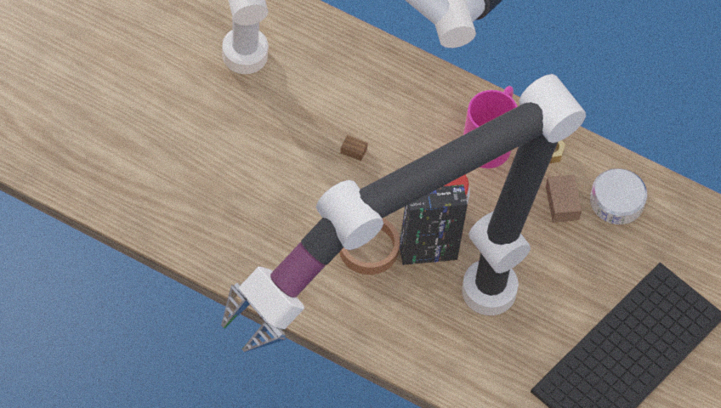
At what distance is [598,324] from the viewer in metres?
3.770

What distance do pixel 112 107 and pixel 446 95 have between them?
0.526 metres

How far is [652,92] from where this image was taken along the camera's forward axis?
5131 millimetres

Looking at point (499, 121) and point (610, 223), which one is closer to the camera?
point (499, 121)

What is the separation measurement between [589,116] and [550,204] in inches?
49.11

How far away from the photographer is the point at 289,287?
333.8 centimetres

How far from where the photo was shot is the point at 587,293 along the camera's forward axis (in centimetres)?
381.0

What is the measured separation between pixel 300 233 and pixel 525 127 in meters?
0.586

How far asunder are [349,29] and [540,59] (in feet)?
3.914

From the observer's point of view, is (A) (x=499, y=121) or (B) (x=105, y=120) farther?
(B) (x=105, y=120)

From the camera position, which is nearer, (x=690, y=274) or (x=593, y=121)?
(x=690, y=274)

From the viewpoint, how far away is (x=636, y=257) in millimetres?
3846

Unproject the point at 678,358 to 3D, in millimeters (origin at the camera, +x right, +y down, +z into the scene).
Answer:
(474, 230, 3748)

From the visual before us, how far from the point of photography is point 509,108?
3.871 metres

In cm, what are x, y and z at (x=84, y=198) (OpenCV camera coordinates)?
(-42.2, -0.8, 384.5)

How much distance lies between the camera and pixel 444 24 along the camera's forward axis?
144.89 inches

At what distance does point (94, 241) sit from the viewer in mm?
4888
